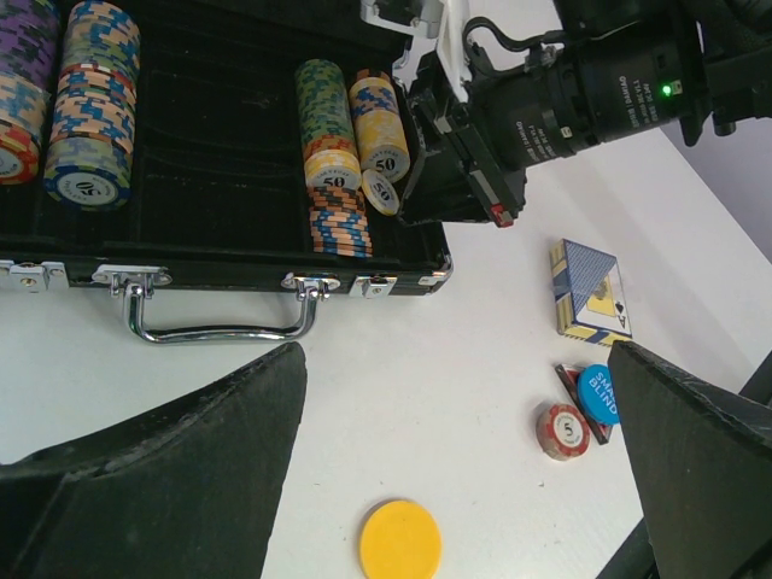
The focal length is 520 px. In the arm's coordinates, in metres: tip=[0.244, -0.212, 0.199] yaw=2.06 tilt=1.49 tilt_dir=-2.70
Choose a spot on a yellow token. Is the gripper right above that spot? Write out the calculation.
Yellow token: at (402, 543)
Going straight down, the gripper lands at: (307, 494)
Offset right in the picture ≈ 0.057 m
Offset up in the picture ≈ -0.022 m
Picture right, in the arm's axes = (cos(yaw), sin(yaw)) = (cos(2.06), sin(2.06)) = (-0.470, 0.883)
Picture up, in the arm's axes = (-sin(yaw), cos(yaw)) = (-0.883, -0.470)
Move = offset right × picture right + offset up × picture up = 0.057 × (-0.470, 0.883) + (-0.022) × (-0.883, -0.470) = (-0.007, 0.061) m
New position = tip + move = (0.244, -0.212) + (-0.007, 0.061) = (0.237, -0.151) m
Distance to move = √((-0.007)² + 0.061²) = 0.061 m
Lined up (within 0.02 m)? 0.061 ≥ 0.02, so no
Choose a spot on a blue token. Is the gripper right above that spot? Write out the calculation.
Blue token: at (597, 398)
Going straight down, the gripper lands at: (307, 494)
Offset right in the picture ≈ 0.210 m
Offset up in the picture ≈ 0.090 m
Picture right, in the arm's axes = (cos(yaw), sin(yaw)) = (cos(2.06), sin(2.06)) = (-0.470, 0.883)
Picture up, in the arm's axes = (-sin(yaw), cos(yaw)) = (-0.883, -0.470)
Move = offset right × picture right + offset up × picture up = 0.210 × (-0.470, 0.883) + 0.090 × (-0.883, -0.470) = (-0.178, 0.143) m
New position = tip + move = (0.244, -0.212) + (-0.178, 0.143) = (0.066, -0.069) m
Distance to move = √((-0.178)² + 0.143²) = 0.228 m
Lined up (within 0.02 m)? 0.228 ≥ 0.02, so no
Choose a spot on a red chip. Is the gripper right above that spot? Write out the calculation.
Red chip: at (561, 431)
Going straight down, the gripper lands at: (307, 494)
Offset right in the picture ≈ 0.173 m
Offset up in the picture ≈ 0.059 m
Picture right, in the arm's axes = (cos(yaw), sin(yaw)) = (cos(2.06), sin(2.06)) = (-0.470, 0.883)
Picture up, in the arm's axes = (-sin(yaw), cos(yaw)) = (-0.883, -0.470)
Move = offset right × picture right + offset up × picture up = 0.173 × (-0.470, 0.883) + 0.059 × (-0.883, -0.470) = (-0.133, 0.125) m
New position = tip + move = (0.244, -0.212) + (-0.133, 0.125) = (0.111, -0.087) m
Distance to move = √((-0.133)² + 0.125²) = 0.183 m
Lined up (within 0.02 m)? 0.183 ≥ 0.02, so no
